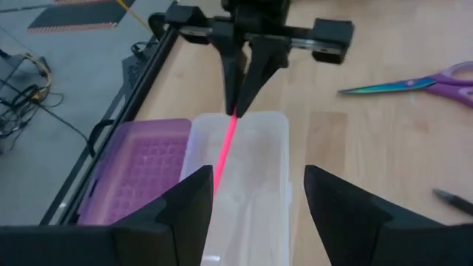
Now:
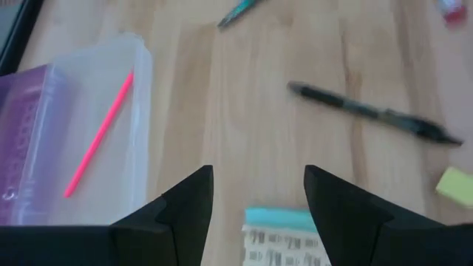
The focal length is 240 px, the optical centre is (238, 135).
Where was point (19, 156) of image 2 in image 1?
[140, 198]
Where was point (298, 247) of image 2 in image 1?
out of view
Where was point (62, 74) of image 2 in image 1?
[198, 131]
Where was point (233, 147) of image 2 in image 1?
hidden
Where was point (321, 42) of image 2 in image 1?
[462, 154]
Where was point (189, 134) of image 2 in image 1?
hidden
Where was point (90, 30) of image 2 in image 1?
[214, 91]
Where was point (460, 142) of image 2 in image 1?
out of view
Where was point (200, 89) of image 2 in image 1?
[336, 173]
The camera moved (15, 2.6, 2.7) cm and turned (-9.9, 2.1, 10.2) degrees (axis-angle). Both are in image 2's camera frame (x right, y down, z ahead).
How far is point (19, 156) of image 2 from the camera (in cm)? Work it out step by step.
In image 1: (140, 198)
Lens distortion: small
Corrected for the turn = (140, 198) rotated by (9.9, -2.1, -10.2) degrees = (142, 173)
Disparity in x = 142 - 19 = 123 px
Pixels from centre = 142 - 238 = -96 px
Depth = (focal length · move right - pixels from centre · move ahead) / disparity = (240 · 15 - (-96) · 2.7) / 123 = (3600 - (-259.2)) / 123 = 3859.2 / 123 = 31.4 cm
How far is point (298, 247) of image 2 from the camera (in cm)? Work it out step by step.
In image 1: out of view, so can't triangulate
Depth by eye ≈ 17.8 cm
